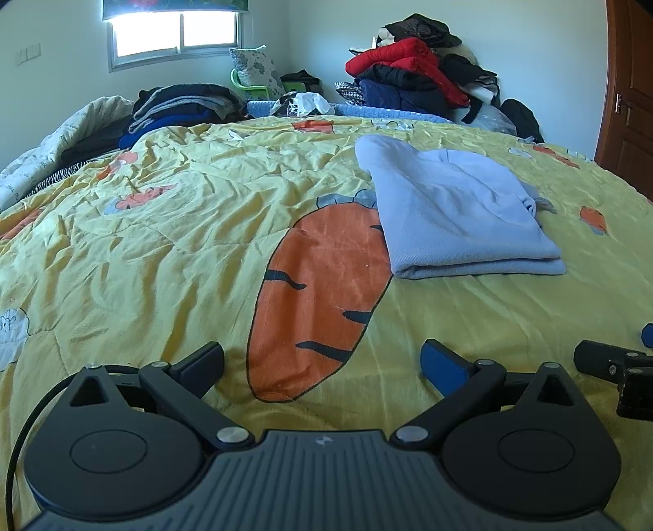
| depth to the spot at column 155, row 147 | 0.456m |
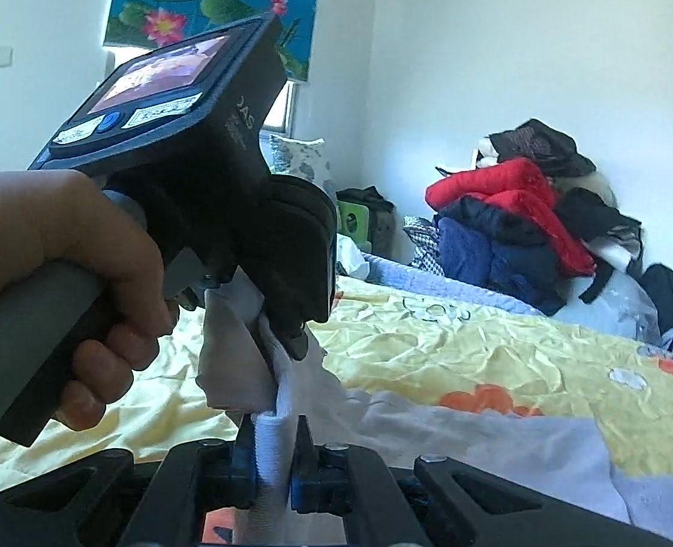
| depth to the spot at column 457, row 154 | 2.406m |
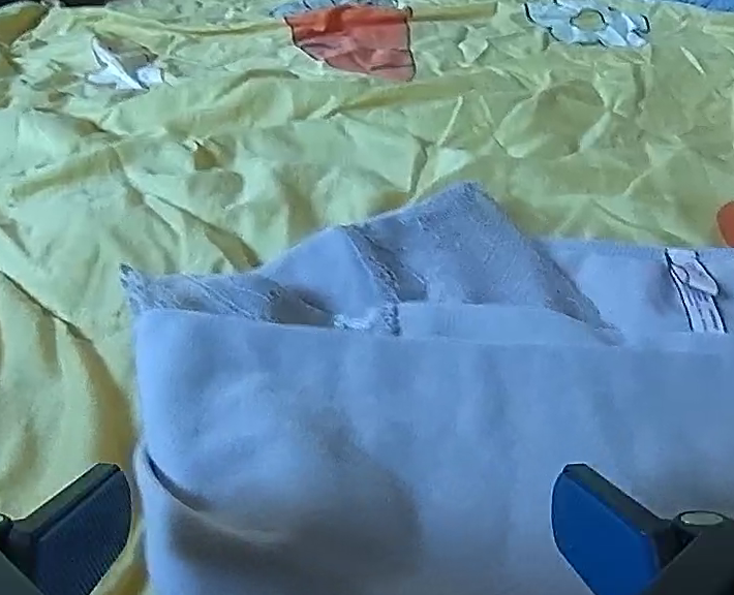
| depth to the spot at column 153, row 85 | 0.417m |
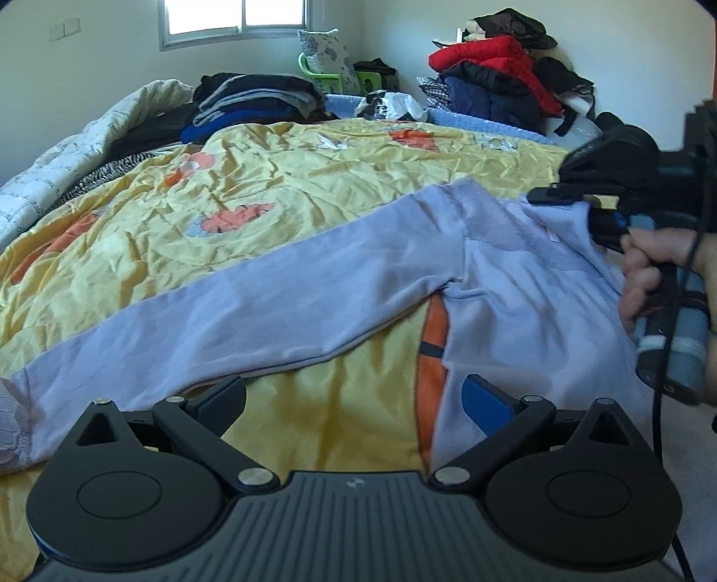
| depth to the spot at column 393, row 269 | 0.244m |
